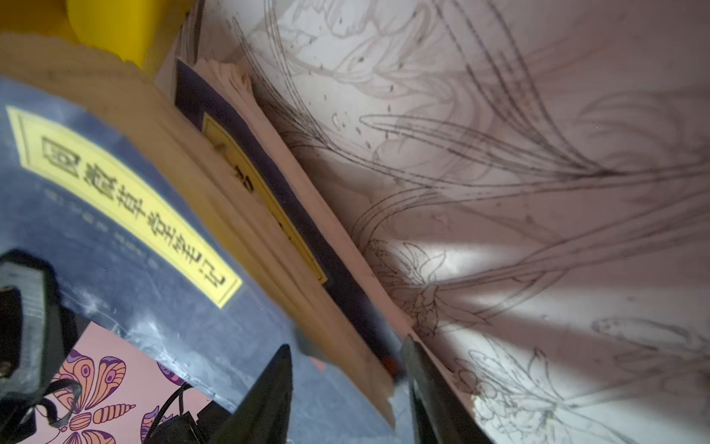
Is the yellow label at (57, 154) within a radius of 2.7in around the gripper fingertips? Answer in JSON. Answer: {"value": false}
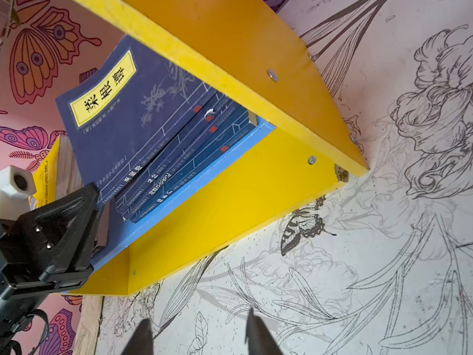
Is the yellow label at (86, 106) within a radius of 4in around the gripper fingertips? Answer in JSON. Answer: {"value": false}
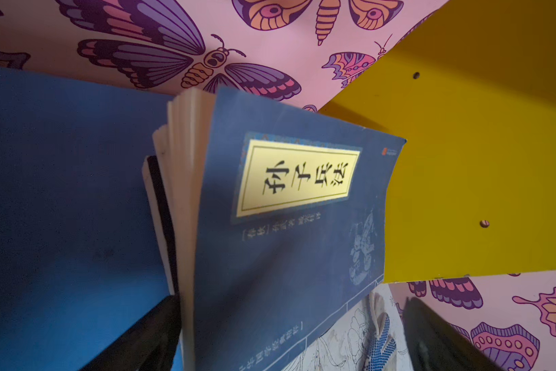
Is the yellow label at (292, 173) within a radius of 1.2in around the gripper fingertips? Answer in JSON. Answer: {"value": false}
